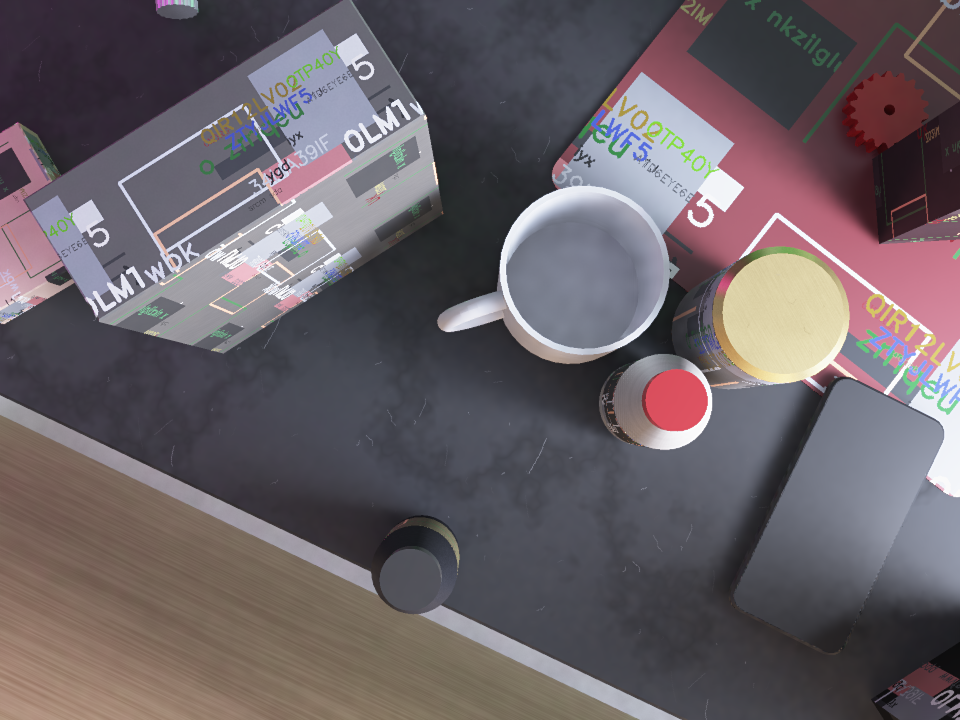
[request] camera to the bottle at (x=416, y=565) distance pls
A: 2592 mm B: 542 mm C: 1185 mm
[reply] B
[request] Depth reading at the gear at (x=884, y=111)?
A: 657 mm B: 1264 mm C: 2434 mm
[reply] A
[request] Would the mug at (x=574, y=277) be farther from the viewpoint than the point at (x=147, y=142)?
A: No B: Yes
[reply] B
